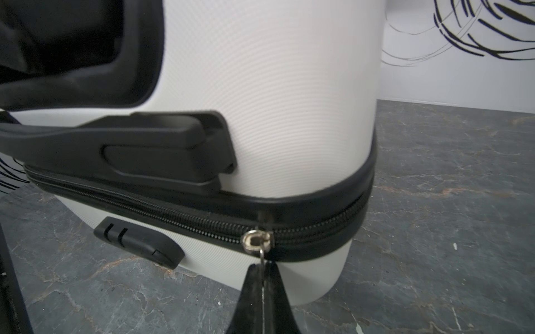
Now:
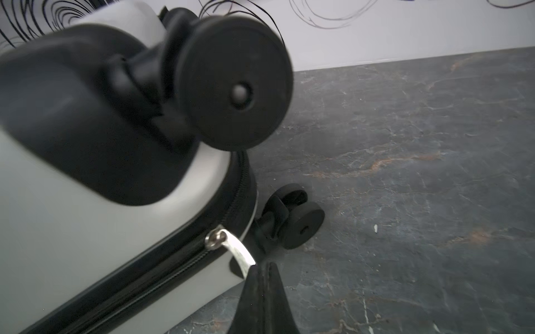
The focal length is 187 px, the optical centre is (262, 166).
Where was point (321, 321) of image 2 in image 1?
[409, 319]
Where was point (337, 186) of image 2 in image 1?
[408, 201]
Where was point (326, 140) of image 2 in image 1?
[391, 160]
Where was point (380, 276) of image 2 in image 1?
[467, 290]
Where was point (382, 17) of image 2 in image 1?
[448, 64]
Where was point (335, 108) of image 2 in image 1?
[396, 135]
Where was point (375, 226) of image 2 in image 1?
[454, 244]
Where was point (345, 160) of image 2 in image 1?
[413, 181]
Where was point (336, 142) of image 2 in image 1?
[401, 164]
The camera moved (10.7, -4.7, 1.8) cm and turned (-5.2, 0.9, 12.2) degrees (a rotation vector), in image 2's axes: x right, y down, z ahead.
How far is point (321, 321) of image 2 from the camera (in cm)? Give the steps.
Same point in image 1: (409, 319)
Lens distortion: small, but non-square pixels can throw off triangulation
Estimated depth ~ 17.2 cm
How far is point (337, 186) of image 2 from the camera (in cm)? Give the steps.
Same point in image 1: (408, 201)
Lens distortion: small
Without the rotation = (408, 201) rotated by (5.2, -0.9, -12.2) degrees = (405, 153)
Parallax in x = 405 - 337 = 68 px
Pixels from centre = 405 - 262 = 143 px
Depth = (focal length * move right - pixels from centre * move ahead) / parallax = (187 * 10.7 - 143 * 1.8) / 68 = (2000.9 - 257.4) / 68 = 1743.5 / 68 = 25.6 cm
